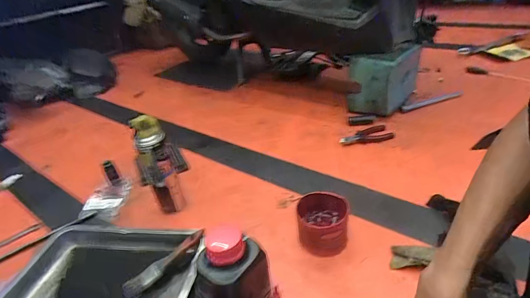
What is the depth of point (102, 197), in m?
0.79
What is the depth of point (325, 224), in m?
0.56
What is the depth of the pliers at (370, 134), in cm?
91.8
